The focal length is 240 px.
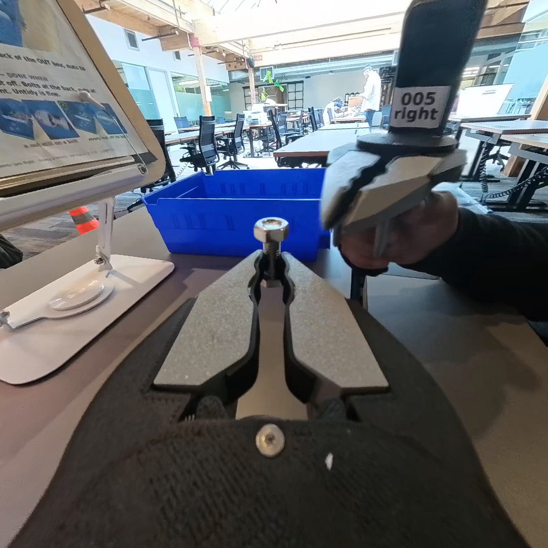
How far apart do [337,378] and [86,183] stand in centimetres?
28.8

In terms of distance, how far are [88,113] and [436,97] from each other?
347mm

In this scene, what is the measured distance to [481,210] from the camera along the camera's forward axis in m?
2.442

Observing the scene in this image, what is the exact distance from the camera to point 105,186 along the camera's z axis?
0.253 m

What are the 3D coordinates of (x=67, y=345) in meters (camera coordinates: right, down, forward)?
(-0.223, 0.077, 0.254)

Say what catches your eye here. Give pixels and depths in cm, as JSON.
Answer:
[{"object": "threaded steel bolt", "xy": [270, 256], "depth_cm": 13.0}, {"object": "grey desk", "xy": [448, 344], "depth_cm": 23.2}, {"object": "shiny six-sided nut", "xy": [271, 230], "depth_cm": 11.8}]

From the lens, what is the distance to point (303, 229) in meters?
0.336

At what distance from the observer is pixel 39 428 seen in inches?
7.42

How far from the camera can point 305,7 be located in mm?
4809

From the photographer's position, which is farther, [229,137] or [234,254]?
[229,137]

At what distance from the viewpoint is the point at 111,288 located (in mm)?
333

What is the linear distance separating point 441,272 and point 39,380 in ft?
1.392

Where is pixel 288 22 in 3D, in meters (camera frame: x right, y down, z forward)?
(0.320, -5.290, 5.000)

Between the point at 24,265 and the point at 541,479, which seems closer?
the point at 541,479

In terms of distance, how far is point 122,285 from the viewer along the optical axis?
1.134 feet

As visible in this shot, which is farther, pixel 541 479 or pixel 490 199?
pixel 490 199

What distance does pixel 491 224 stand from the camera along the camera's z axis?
0.238 meters

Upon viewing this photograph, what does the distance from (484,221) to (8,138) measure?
448 millimetres
